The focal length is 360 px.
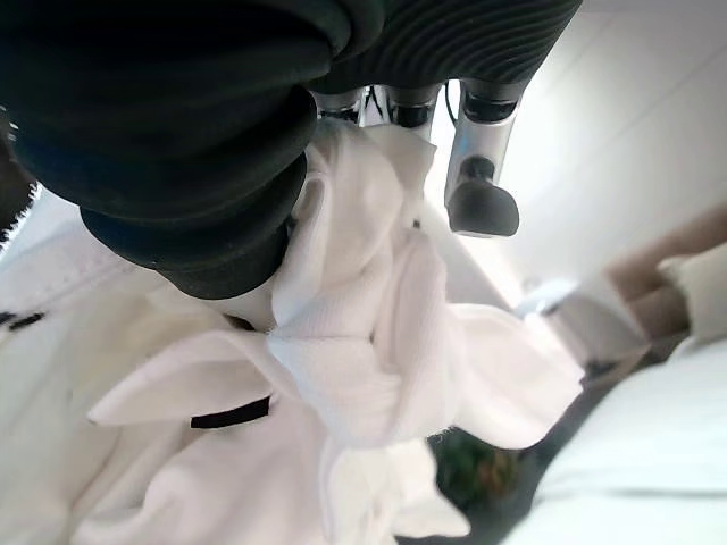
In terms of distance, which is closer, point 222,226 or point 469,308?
point 222,226

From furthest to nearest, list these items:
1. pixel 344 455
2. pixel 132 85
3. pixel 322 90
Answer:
pixel 344 455, pixel 322 90, pixel 132 85

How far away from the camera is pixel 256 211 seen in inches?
2.60

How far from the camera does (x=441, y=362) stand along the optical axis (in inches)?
3.27

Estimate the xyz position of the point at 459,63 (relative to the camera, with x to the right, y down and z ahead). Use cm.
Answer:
(2.4, -4.9, 7.7)

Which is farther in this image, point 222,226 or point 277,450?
point 277,450

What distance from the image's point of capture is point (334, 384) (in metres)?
0.077

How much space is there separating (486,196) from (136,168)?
0.347 ft

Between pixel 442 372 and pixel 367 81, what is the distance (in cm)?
7.0

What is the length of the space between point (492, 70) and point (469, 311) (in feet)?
0.288

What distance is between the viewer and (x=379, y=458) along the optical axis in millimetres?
158

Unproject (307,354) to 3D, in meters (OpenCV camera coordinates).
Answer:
(-0.008, 0.014, 0.075)

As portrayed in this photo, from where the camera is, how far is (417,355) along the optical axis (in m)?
0.083

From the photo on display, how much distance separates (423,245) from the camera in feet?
0.276

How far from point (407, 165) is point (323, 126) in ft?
0.127

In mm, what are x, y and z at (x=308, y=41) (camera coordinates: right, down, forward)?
(-6, -39, 56)

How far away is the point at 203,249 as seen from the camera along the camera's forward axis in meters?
0.064

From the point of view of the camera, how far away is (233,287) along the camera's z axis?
0.081 metres

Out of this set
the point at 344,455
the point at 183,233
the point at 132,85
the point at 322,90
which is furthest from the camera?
the point at 344,455

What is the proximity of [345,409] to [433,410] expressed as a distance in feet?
0.067

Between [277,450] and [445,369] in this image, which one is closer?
[445,369]

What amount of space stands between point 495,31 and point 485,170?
0.202 ft

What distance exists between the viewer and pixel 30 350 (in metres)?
0.195
